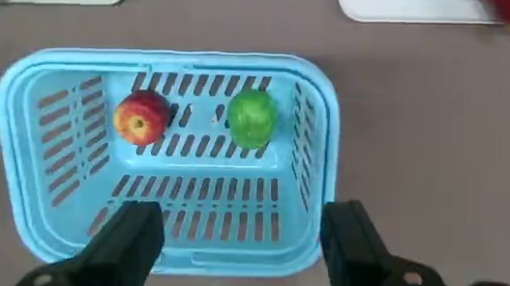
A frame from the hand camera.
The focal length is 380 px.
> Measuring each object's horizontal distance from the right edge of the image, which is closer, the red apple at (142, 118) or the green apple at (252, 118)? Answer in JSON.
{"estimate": "the green apple"}
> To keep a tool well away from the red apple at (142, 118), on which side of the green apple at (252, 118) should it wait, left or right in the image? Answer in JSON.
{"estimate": "right"}
